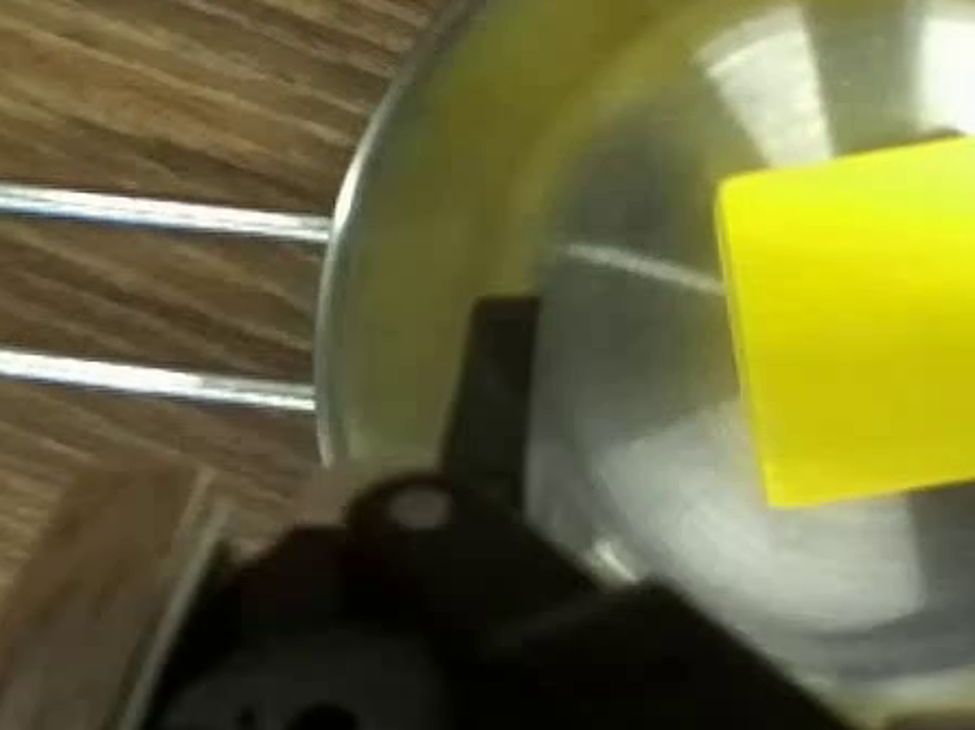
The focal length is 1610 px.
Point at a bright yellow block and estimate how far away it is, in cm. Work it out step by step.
Position in the image: (910, 253)
Edge pixels: (896, 150), (948, 481)
Size in the image = √((948 − 896)² + (481 − 150)²) = 335 px
Real size ≈ 3.8 cm
Depth = focal length × real size / size in the image = 1610 × 3.8 / 335 = 18.3 cm
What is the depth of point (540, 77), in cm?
18.4
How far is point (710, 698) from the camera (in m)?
0.090
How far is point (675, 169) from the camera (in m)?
0.191
